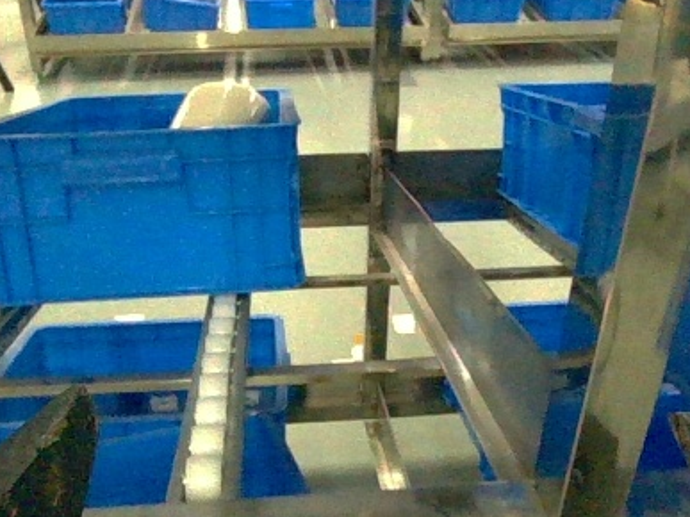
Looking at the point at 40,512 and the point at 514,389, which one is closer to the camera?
the point at 40,512

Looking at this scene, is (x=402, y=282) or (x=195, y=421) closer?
(x=195, y=421)

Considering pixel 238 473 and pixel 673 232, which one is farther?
pixel 238 473

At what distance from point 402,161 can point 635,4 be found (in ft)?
2.603

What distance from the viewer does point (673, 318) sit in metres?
0.332

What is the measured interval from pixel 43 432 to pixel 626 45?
0.277 m

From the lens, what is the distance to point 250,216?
670mm

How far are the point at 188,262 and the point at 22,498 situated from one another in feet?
2.010

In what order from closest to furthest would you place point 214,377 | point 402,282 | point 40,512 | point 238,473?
point 40,512 → point 238,473 → point 214,377 → point 402,282

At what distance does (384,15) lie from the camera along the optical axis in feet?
3.138

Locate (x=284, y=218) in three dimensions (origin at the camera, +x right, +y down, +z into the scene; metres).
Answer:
(-0.056, -0.037, 0.675)

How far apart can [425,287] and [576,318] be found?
44.3 cm

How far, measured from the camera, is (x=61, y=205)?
644mm

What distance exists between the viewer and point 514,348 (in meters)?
0.519

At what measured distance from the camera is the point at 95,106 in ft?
3.322

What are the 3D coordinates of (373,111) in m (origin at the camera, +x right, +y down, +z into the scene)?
(0.040, -0.206, 1.014)

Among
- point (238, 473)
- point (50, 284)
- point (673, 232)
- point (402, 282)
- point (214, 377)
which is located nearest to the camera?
point (673, 232)

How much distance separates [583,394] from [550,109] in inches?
23.95

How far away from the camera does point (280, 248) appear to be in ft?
2.249

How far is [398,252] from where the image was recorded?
940mm

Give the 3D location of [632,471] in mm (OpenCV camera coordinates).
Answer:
(148, 110, 375)

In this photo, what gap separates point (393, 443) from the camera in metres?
1.157

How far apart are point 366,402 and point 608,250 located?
1.017 m
